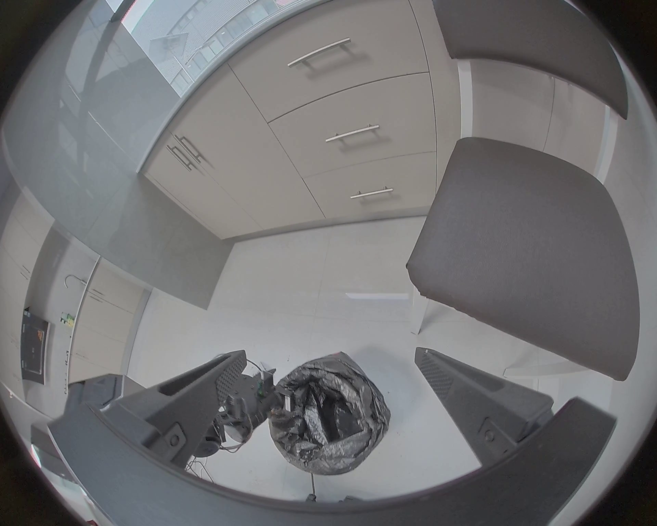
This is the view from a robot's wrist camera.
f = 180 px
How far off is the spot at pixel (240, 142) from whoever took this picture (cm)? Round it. About 48 cm.
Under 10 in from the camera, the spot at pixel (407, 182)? no
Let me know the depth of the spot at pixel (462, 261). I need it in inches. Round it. Its depth is about 6 in.
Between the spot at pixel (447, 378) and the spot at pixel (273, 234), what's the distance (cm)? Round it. Straight line: 109 cm.
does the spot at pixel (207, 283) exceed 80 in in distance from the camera no
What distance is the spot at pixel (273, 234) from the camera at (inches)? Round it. I'd say 42 in.
